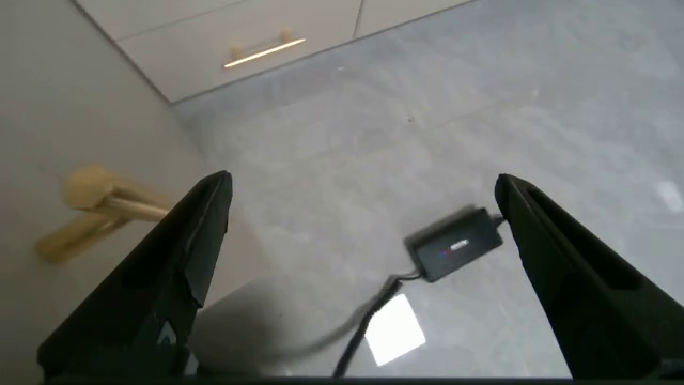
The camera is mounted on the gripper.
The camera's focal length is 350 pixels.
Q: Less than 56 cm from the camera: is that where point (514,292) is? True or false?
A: false
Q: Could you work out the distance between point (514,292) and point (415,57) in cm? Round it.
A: 60
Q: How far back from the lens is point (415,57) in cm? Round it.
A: 85
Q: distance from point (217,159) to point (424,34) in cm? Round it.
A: 58
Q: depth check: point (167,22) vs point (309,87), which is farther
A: point (309,87)
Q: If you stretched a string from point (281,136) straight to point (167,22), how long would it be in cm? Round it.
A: 34
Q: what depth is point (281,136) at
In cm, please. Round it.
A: 79
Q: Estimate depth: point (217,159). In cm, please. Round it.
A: 76
